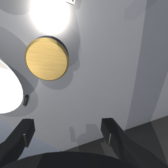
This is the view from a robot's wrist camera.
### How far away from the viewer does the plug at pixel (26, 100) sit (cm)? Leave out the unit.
23.9

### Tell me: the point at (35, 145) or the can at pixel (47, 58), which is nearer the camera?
can at pixel (47, 58)

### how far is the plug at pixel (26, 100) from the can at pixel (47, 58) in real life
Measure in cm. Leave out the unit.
15.5

